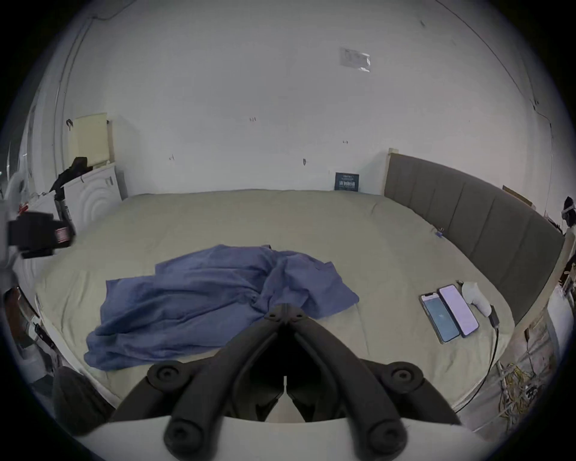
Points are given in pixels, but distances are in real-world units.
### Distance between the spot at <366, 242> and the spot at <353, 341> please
34.8 centimeters.

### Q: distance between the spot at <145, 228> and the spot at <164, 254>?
27.8 centimeters.

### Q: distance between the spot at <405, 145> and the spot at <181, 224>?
149.3 centimeters.

